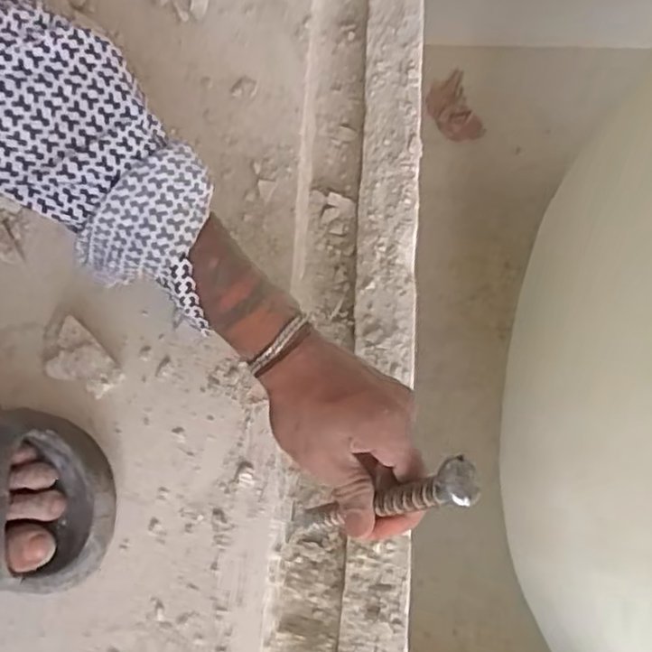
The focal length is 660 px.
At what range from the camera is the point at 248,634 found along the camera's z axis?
459 millimetres

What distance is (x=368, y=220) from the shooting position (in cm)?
57.6

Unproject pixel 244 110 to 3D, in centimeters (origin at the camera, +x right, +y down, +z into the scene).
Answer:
(-7.0, -18.4, 56.7)

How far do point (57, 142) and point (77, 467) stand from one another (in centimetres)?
23.3

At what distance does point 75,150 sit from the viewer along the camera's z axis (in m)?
0.343

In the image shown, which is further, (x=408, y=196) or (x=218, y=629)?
(x=408, y=196)

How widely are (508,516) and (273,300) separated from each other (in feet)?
5.251

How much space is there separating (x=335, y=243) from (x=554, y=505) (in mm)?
1323

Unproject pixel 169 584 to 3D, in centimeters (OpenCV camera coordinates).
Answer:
(-11.1, 18.3, 47.0)

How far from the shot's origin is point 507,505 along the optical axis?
182.5 centimetres

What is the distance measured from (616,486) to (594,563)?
182 millimetres

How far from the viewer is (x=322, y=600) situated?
0.512 m

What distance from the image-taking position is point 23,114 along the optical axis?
0.325m

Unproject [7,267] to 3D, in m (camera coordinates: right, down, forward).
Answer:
(-0.259, -0.047, 0.539)

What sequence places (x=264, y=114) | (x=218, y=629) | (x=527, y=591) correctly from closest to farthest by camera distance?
1. (x=218, y=629)
2. (x=264, y=114)
3. (x=527, y=591)

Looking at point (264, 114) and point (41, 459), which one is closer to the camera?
point (41, 459)

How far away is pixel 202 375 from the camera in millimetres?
506

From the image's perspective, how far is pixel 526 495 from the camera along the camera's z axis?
177.0 centimetres

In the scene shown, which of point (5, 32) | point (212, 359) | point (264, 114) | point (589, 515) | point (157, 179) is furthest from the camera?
point (589, 515)

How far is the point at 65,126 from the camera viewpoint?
0.339 meters

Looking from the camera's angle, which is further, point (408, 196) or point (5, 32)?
point (408, 196)

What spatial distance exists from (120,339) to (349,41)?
0.367m

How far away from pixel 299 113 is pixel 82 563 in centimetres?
38.6
